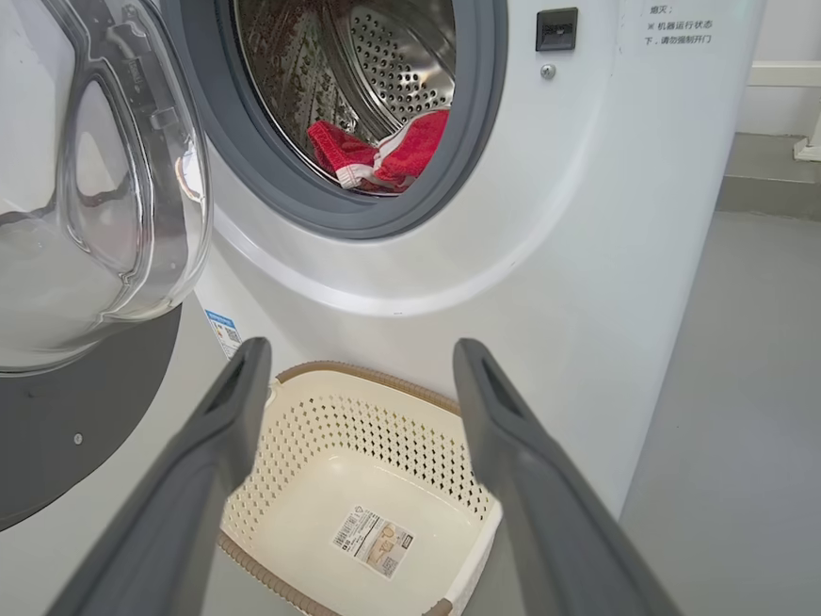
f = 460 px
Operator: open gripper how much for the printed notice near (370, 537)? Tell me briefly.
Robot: 2.0 inches wide.
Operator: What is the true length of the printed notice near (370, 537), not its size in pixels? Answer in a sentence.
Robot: My estimate is 3.1 inches.
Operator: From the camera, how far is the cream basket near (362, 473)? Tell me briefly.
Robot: About 23.7 inches from the camera.
